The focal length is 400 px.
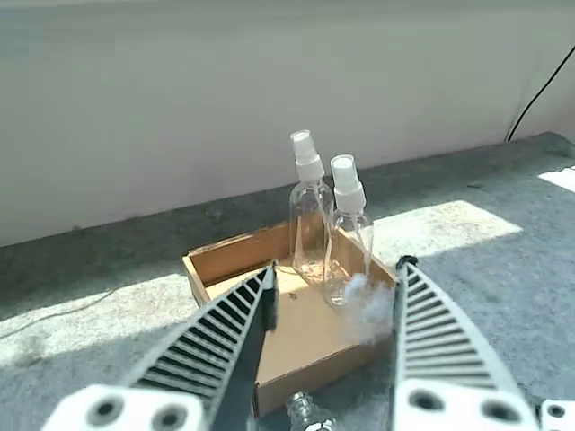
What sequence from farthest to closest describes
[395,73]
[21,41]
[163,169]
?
[395,73] > [163,169] > [21,41]

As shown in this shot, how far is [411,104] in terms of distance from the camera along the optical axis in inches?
22.06

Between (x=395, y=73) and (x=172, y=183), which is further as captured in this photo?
(x=395, y=73)

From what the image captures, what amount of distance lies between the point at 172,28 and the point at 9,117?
0.578 ft

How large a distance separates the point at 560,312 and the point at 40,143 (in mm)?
520

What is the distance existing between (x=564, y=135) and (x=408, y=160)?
33.5 centimetres

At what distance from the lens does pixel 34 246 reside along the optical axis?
0.444m

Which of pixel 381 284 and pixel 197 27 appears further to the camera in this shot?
pixel 197 27

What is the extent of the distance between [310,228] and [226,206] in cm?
16.0

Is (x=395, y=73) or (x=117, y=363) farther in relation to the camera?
(x=395, y=73)

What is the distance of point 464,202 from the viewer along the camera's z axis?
51.6 cm

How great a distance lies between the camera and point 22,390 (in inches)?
12.02

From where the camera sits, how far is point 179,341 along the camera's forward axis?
9.8 cm

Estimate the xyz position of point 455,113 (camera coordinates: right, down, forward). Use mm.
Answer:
(248, -149, 599)

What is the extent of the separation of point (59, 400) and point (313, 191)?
25.5 cm

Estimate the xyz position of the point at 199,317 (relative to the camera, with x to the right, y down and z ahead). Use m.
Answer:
(-0.023, 0.027, 0.109)

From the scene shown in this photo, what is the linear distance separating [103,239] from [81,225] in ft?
0.125

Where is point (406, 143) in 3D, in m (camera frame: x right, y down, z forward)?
(0.174, -0.105, 0.593)

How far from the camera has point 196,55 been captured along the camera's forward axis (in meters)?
0.420

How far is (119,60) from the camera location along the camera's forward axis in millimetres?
395

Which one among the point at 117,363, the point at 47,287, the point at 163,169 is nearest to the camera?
the point at 117,363

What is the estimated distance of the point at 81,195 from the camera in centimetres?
45.1

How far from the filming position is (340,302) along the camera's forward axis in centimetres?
37.5
